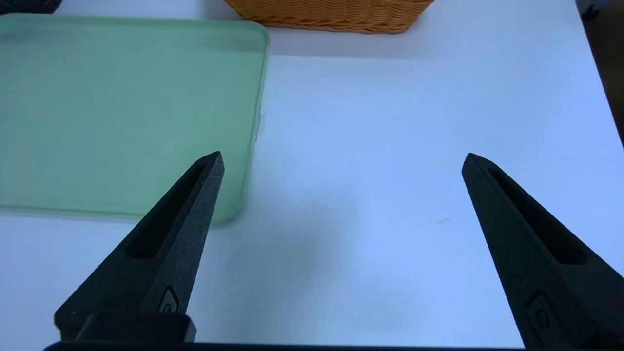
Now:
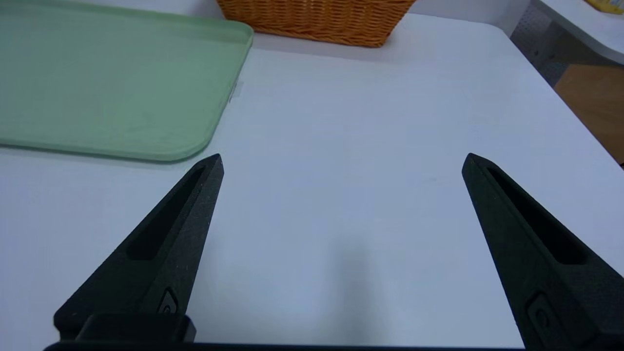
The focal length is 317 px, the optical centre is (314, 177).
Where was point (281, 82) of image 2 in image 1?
[301, 106]
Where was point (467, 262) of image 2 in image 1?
[459, 306]
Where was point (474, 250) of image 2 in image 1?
[466, 295]
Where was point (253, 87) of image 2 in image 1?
[276, 117]
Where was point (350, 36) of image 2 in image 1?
[372, 25]
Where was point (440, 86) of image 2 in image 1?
[468, 87]
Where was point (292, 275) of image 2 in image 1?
[321, 324]
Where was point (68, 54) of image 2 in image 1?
[105, 96]
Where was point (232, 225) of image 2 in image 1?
[274, 282]
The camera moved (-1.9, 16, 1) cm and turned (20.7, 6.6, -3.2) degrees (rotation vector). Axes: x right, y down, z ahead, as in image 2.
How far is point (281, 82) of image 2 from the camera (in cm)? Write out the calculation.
Same point in image 1: (301, 106)
Lens distortion: small
With the camera's turn undone = (301, 106) rotated by (-20.7, -6.6, 3.2) degrees = (265, 220)
Parallax in y = 220 − 82 = 138 px
Pixels from centre = 220 − 177 = 43 px
Depth = (focal length × move down − pixels from centre × move ahead) ÷ parallax = (317 × 16 − 43 × 1) ÷ 138 = (5072 − 43) ÷ 138 = 5029 ÷ 138 = 36.4 cm
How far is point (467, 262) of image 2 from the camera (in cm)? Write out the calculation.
Same point in image 1: (459, 306)
Lens distortion: small
With the camera's turn undone = (459, 306) rotated by (-20.7, -6.6, 3.2) degrees = (435, 468)
Parallax in y = 468 − 262 = 206 px
Pixels from centre = 468 − 177 = 291 px
Depth = (focal length × move down − pixels from centre × move ahead) ÷ parallax = (317 × 16 − 291 × 1) ÷ 206 = (5072 − 291) ÷ 206 = 4781 ÷ 206 = 23.2 cm
